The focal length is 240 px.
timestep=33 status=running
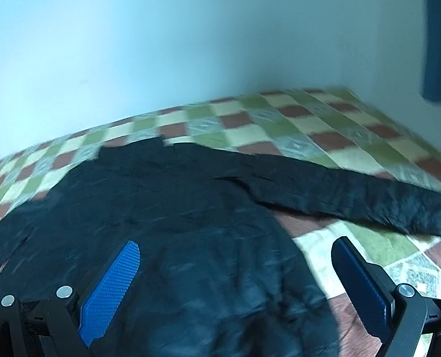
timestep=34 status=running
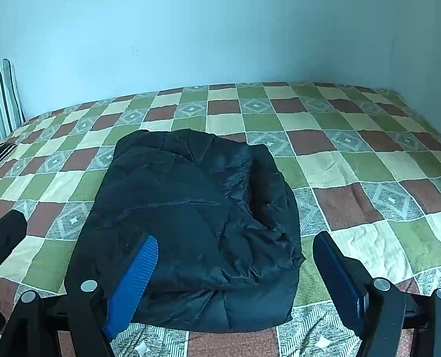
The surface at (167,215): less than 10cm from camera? no
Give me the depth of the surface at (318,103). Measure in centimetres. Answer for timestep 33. about 85.4cm
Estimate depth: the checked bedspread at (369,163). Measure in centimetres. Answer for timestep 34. about 44.2cm
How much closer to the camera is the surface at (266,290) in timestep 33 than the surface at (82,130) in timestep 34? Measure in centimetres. 47.4cm
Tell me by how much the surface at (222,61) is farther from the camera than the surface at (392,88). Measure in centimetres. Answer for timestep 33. about 21.0cm
